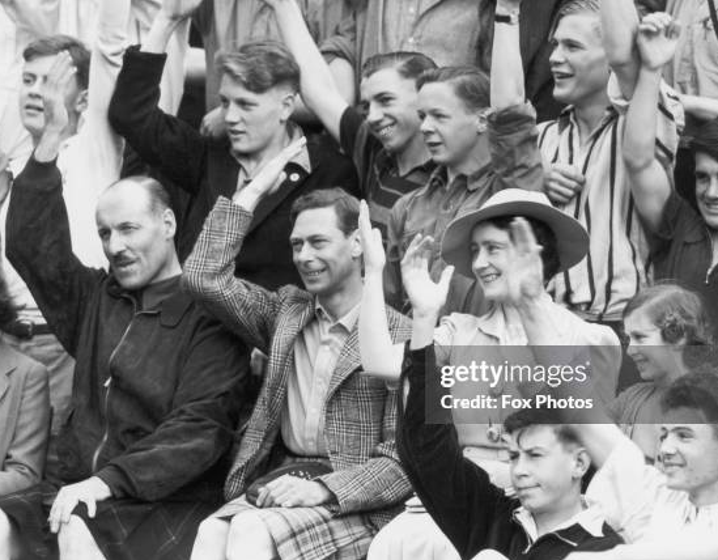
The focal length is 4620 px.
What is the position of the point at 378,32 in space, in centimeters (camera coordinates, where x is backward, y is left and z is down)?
(-1548, -7, -83)

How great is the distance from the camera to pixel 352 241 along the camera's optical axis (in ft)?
44.7

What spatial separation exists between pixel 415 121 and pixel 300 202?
677 millimetres

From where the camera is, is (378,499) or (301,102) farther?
(301,102)

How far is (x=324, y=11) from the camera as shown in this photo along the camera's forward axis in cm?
1616

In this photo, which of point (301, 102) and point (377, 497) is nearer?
point (377, 497)

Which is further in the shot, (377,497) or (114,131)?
(114,131)

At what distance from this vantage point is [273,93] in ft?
48.6

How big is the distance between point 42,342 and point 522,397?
12.2ft

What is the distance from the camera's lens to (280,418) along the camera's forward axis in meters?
13.7

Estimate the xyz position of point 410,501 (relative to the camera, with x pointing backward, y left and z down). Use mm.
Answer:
(-12828, -142, 616)

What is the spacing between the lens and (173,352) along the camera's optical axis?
1398cm

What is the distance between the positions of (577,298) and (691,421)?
6.66 ft

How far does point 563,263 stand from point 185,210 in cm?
312

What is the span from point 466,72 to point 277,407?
47.5 inches

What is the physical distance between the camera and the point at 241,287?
45.4ft

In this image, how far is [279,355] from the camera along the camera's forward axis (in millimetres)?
13632

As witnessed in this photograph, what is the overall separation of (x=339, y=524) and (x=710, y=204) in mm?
1400

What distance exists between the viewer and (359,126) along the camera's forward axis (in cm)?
1477

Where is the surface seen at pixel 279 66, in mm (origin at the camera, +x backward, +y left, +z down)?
(-14890, 257, -690)

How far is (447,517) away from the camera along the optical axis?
11469mm
